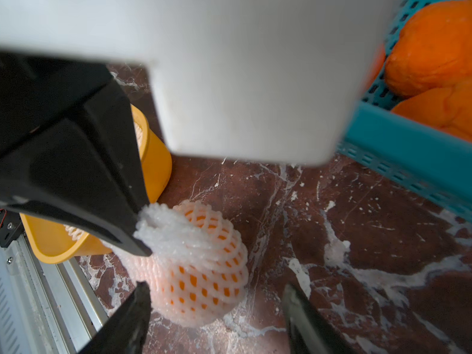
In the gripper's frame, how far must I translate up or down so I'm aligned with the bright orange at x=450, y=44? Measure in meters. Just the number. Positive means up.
0.100
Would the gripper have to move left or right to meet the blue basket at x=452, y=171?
right
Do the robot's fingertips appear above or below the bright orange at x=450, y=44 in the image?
below
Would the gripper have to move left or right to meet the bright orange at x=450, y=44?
right
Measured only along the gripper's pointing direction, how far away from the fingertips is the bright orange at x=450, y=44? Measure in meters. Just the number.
0.081
